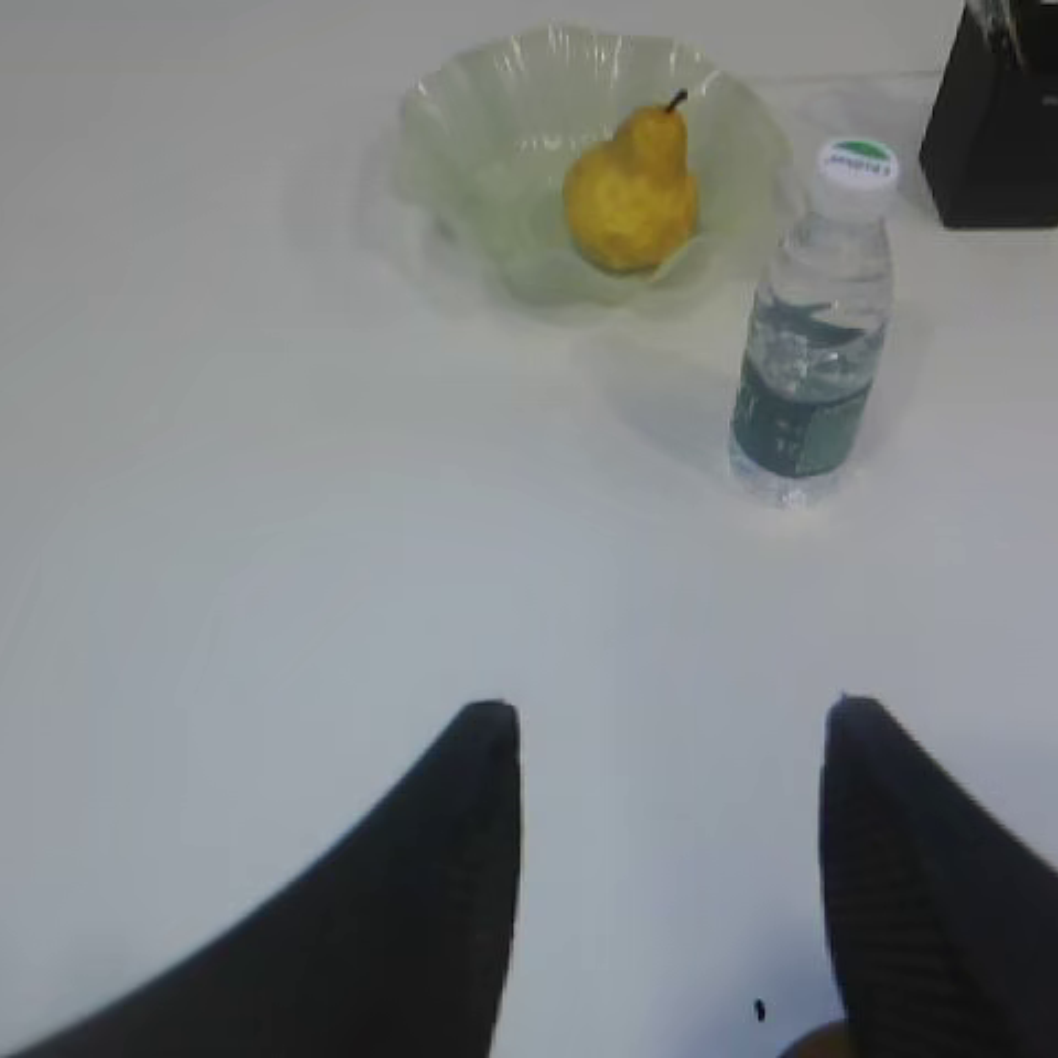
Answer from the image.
**What's the grasp width for the yellow pear in meters?**
approximately 0.070 metres

**Checking: how far is the black pen holder from my camera right now in meters?**
approximately 0.578 metres

**Need depth of the pale-green ruffled plate from the camera. Answer in meters.**
approximately 0.602 metres

